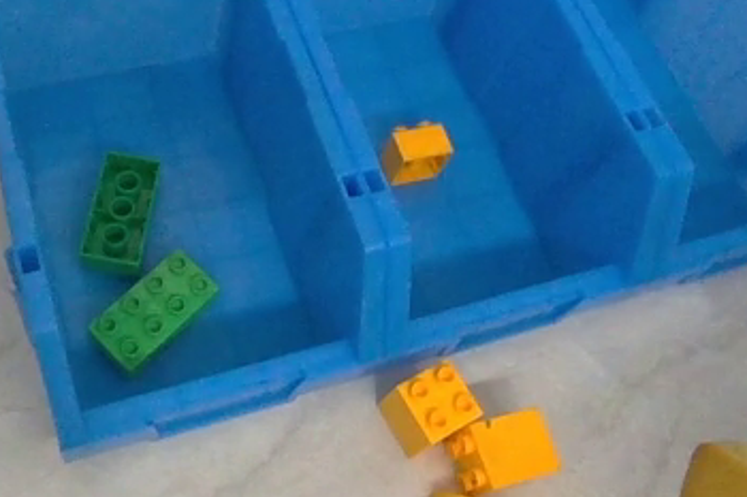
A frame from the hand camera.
[request] Turning the image 90 degrees clockwise, in which half would the green lego near (156, 310) land, top or bottom?
[reply] Top.
[request] In a per-half count of items, which half's total, right or left, does the green lego near (156, 310) add to?
[reply] Left.
[request] Suppose the picture is rotated 270 degrees counterclockwise. Is the blue tray near (583, 56) then in the bottom or top half?
[reply] Bottom.
